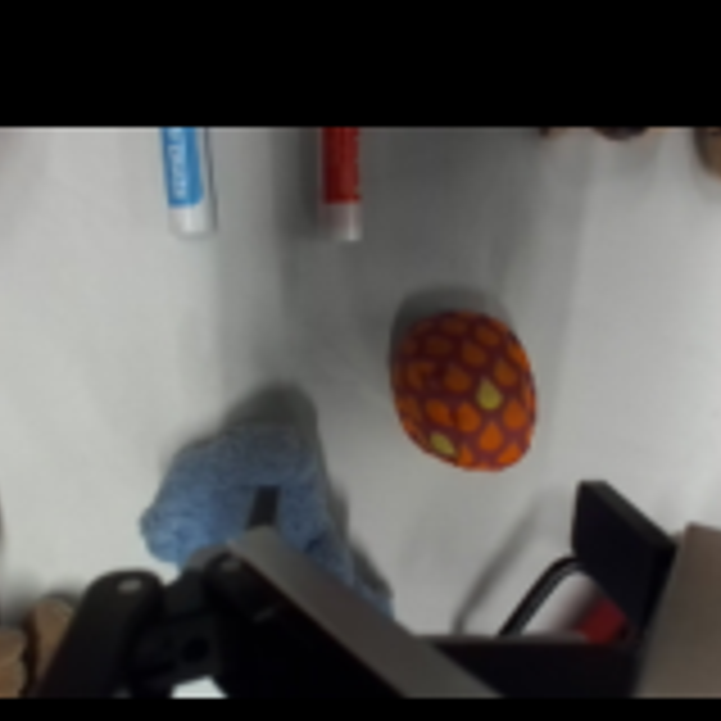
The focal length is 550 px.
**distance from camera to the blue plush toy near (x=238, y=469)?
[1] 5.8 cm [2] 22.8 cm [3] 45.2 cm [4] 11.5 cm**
2

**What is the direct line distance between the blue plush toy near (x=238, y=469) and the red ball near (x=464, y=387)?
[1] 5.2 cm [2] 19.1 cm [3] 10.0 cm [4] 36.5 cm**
3

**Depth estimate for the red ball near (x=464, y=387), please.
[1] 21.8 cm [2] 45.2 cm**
1

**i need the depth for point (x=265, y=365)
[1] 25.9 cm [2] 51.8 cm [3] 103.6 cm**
1

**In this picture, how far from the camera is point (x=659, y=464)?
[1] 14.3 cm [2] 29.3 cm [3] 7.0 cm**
2

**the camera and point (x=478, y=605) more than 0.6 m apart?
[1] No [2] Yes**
1

